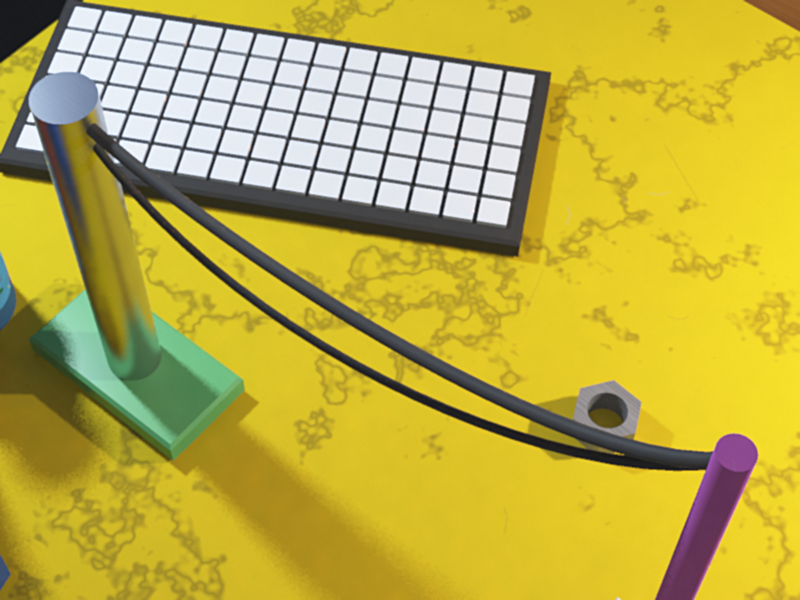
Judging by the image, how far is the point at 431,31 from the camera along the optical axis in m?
0.928

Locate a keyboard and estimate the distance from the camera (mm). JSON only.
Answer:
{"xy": [305, 125], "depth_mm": 864}

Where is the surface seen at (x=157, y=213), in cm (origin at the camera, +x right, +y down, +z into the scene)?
(-10.1, -3.6, 62.7)

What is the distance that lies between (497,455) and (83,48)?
35.5 cm

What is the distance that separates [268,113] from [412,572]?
11.38 inches

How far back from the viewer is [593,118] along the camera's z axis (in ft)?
2.921

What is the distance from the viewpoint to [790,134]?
34.83 inches

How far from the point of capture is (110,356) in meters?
0.758

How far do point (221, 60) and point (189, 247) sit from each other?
11.46 inches

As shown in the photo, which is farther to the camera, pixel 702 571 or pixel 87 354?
pixel 87 354

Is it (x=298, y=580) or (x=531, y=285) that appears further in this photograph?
(x=531, y=285)

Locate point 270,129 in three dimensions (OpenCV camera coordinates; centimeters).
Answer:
(-7.4, -9.8, 86.2)

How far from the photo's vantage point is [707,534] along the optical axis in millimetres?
485

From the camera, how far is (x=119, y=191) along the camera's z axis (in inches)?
25.89

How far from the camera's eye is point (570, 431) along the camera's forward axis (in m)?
0.507

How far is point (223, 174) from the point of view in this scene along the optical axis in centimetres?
84.4

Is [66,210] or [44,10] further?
[44,10]

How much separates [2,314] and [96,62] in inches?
6.93
